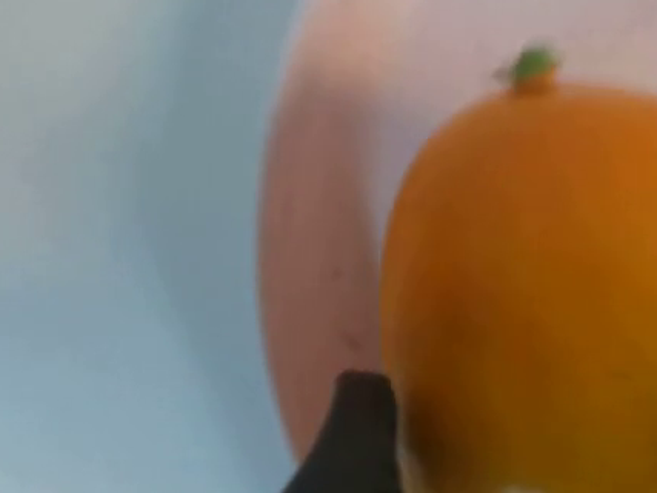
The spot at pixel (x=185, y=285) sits 18.4 cm from the camera.
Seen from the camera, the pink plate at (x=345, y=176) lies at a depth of 17.0 cm.
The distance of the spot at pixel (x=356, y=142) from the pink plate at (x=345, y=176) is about 0.6 cm.
